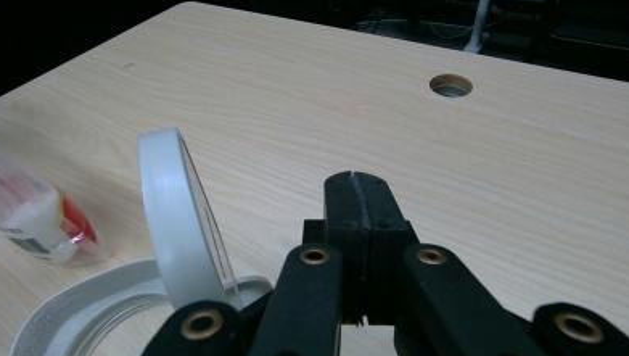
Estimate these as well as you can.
### camera to pixel column 557, row 45 distance pls
Use m. Just the number.
0.89

### Quick one: pixel column 135, row 155 or pixel column 115, row 285, which is farther out from the camera?
pixel column 135, row 155

### Looking at this photo, what's the depth of pixel column 502, row 208 in m? Just the number.
0.29

### Roughly how far is pixel column 502, row 208 from pixel column 147, row 102 in the actual scene in m? Just the number.
0.43

### How far do you reckon pixel column 115, row 285 is from pixel column 311, row 310 in m? Just the number.
0.15

